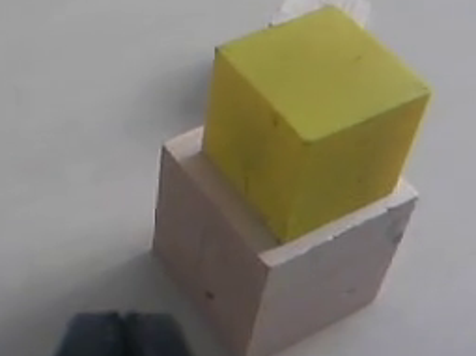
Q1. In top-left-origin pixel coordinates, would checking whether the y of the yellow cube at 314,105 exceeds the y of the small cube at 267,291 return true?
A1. no

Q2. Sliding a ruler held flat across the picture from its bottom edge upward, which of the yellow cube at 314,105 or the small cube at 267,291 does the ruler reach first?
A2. the small cube

